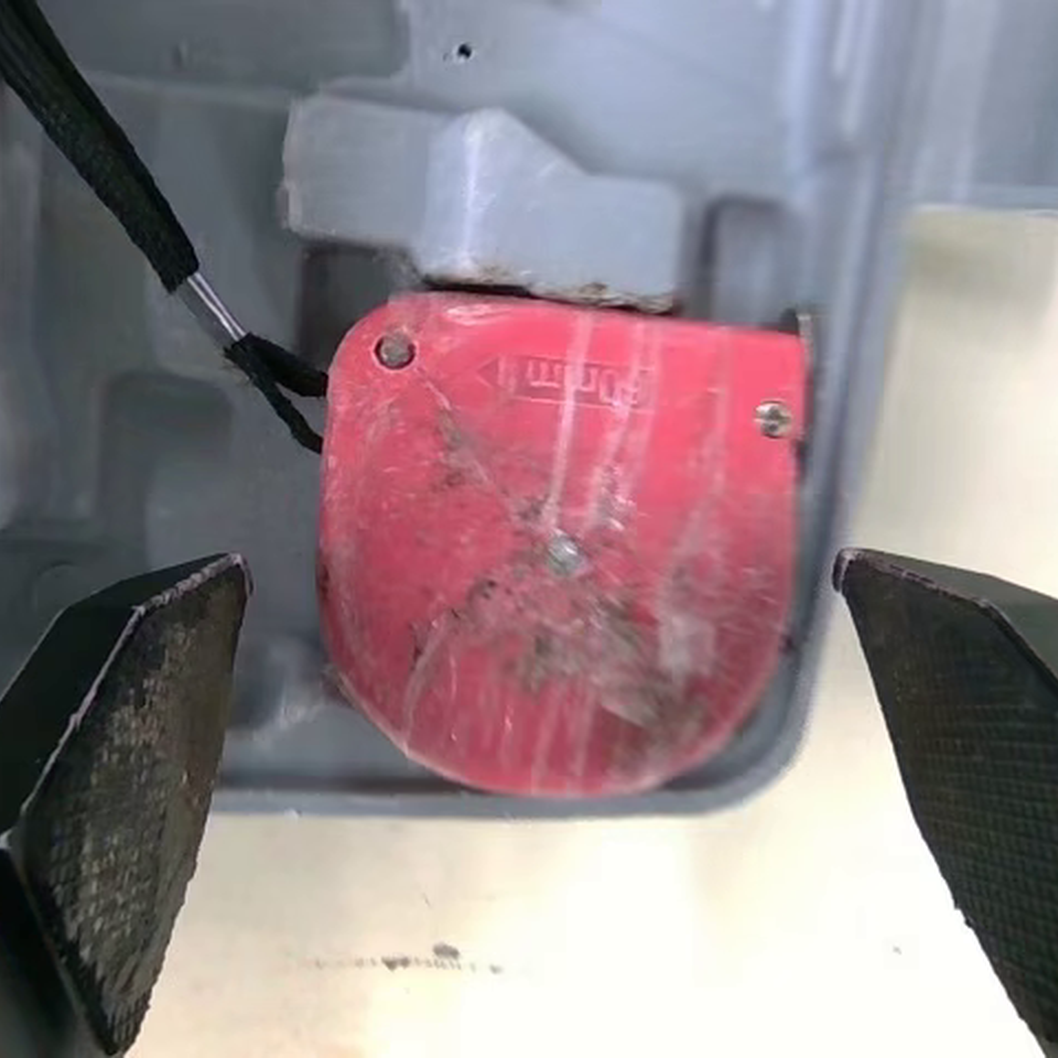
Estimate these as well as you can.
To grasp the scuffed red tape measure, the gripper must open about 2.1 in.
The scuffed red tape measure appears at a camera distance of 3.7 in.
